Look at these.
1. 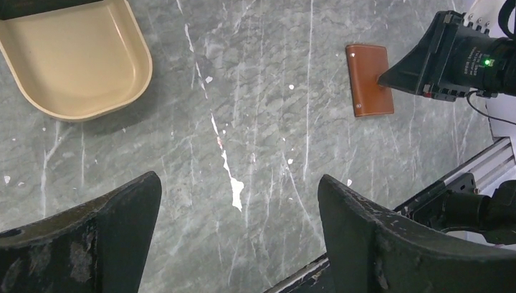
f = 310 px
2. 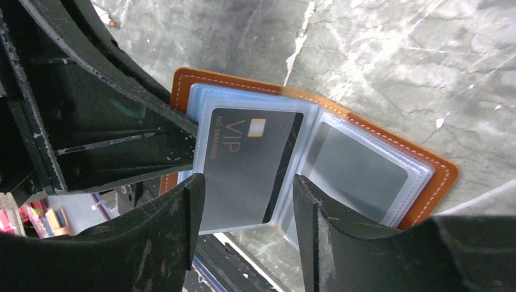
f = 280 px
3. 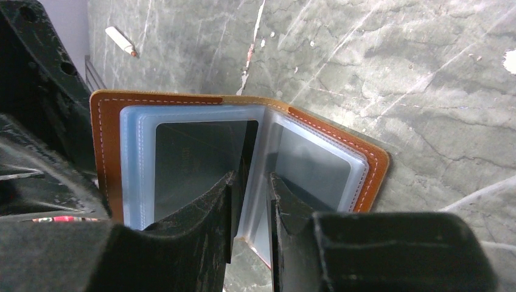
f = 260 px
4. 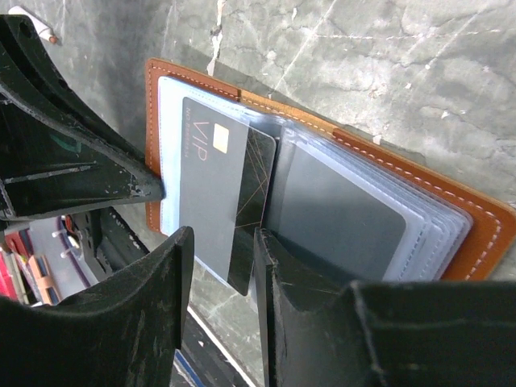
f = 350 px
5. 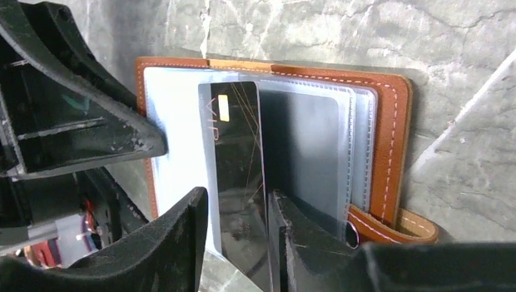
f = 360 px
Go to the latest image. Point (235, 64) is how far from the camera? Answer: The camera sees point (235, 64) at a depth of 16.6 centimetres.
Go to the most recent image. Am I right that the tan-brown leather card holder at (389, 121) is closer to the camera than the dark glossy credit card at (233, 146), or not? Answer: yes
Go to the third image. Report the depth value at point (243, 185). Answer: From where the picture was taken, point (243, 185) is about 16.0 centimetres away.
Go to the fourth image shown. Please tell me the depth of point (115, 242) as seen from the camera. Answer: The distance between the lens and point (115, 242) is 32.2 centimetres.
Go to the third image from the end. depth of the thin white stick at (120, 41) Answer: The thin white stick at (120, 41) appears at a camera distance of 34.6 centimetres.
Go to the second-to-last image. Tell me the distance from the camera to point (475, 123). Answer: From where the picture was taken, point (475, 123) is about 9.3 centimetres away.
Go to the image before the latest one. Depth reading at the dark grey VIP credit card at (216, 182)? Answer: Measured from the camera, the dark grey VIP credit card at (216, 182) is 15.8 centimetres away.
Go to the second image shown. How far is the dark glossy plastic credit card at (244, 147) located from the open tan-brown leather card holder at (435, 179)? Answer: A string stretched from the dark glossy plastic credit card at (244, 147) to the open tan-brown leather card holder at (435, 179) would measure 9.5 centimetres.
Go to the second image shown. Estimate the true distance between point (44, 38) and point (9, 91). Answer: The Euclidean distance from point (44, 38) to point (9, 91) measures 2.6 centimetres.
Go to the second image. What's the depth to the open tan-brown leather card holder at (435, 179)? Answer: The depth at the open tan-brown leather card holder at (435, 179) is 12.8 centimetres.
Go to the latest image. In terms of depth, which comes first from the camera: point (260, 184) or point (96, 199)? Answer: Measured from the camera, the closer of point (260, 184) and point (96, 199) is point (260, 184).
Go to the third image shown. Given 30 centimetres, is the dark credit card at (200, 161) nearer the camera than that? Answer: yes
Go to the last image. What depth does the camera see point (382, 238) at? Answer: The depth of point (382, 238) is 11.1 centimetres.
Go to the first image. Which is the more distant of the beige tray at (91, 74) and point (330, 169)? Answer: Of the pair the beige tray at (91, 74) and point (330, 169), the one farther out is point (330, 169).
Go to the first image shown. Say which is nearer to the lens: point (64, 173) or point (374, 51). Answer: Of the two, point (64, 173) and point (374, 51), the one nearest the camera is point (64, 173).
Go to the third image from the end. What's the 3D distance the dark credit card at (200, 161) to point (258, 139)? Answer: The distance separating the dark credit card at (200, 161) and point (258, 139) is roughly 3.4 centimetres.
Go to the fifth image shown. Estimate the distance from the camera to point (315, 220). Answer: Measured from the camera, point (315, 220) is 13.6 centimetres away.
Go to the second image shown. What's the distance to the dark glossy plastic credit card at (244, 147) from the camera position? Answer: The distance between the lens and the dark glossy plastic credit card at (244, 147) is 15.4 centimetres.
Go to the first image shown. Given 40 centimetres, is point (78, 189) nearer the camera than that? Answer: yes
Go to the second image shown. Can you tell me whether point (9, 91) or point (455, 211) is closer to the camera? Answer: Of the two, point (9, 91) and point (455, 211), the one nearest the camera is point (9, 91).
